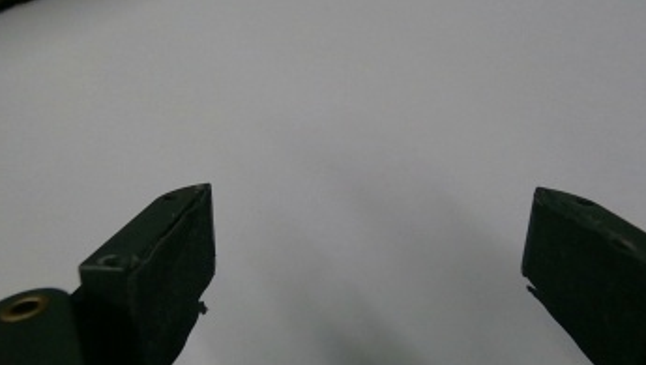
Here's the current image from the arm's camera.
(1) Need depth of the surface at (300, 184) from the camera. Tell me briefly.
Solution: I'd estimate 19.1 centimeters.
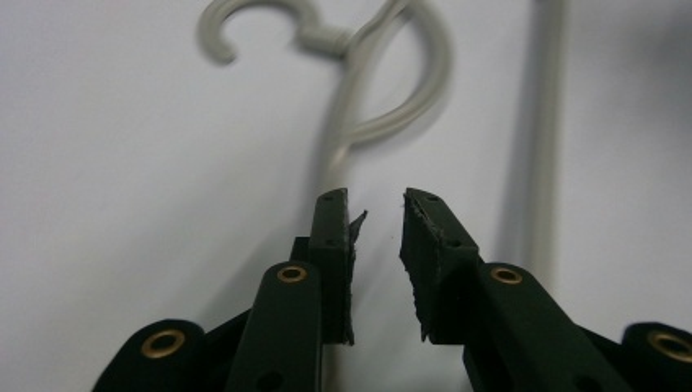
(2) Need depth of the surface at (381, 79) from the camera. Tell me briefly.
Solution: I'd estimate 18.7 centimeters.
